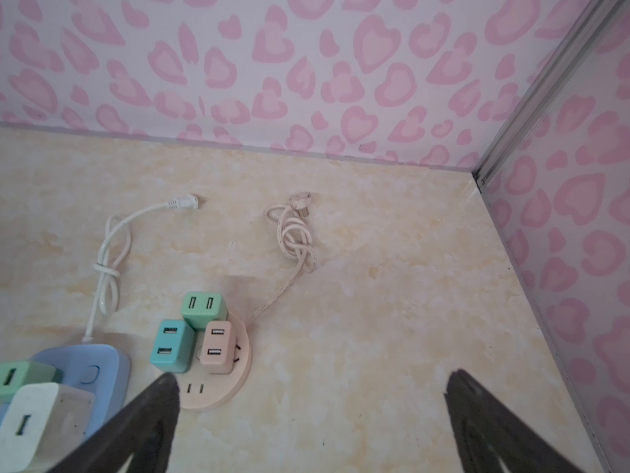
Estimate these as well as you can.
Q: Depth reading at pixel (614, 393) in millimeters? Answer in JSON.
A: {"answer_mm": 342}
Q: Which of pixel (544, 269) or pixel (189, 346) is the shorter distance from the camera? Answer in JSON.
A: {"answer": "pixel (189, 346)"}
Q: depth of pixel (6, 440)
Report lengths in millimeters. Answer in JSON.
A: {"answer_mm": 200}
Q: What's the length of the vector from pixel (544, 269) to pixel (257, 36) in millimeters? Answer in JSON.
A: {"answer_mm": 599}
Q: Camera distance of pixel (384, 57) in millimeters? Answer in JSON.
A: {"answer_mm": 440}
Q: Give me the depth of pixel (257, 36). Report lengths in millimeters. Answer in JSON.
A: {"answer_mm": 422}
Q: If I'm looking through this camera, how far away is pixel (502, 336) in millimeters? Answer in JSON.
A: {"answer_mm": 372}
